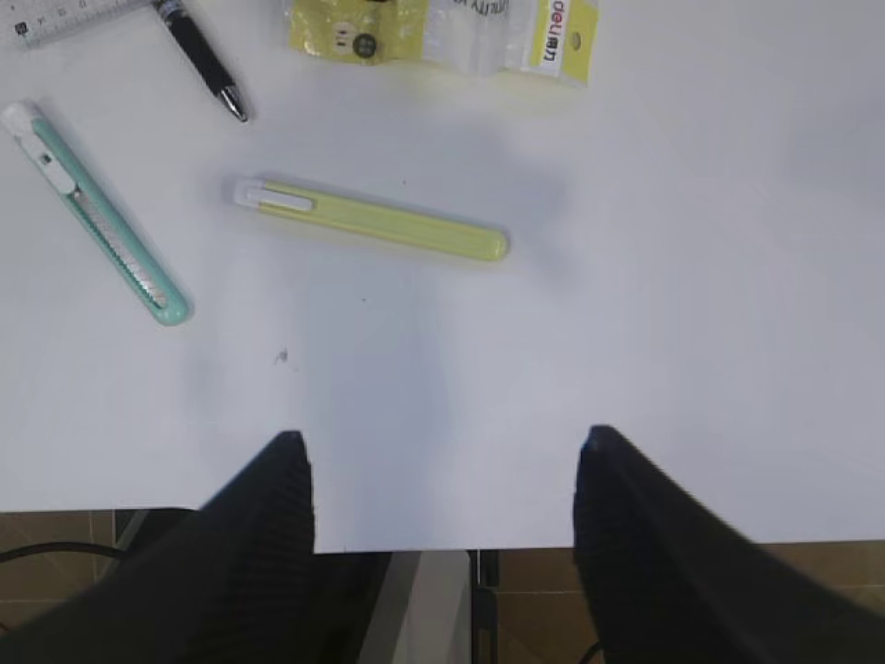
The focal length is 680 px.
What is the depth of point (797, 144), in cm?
30.8
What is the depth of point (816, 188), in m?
0.308
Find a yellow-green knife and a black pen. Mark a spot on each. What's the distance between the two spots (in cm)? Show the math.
Yellow-green knife: pixel (394, 224), depth ≈ 31.4 cm
Black pen: pixel (223, 89), depth ≈ 31.7 cm
Offset in the image plane ≈ 10.1 cm
Depth offset = 31.7 - 31.4 = 0.3 cm
Total distance = √(offset in the image plane² + depth offset²) = √(10.1² + 0.3²) = 10.1 cm
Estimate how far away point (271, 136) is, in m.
0.325
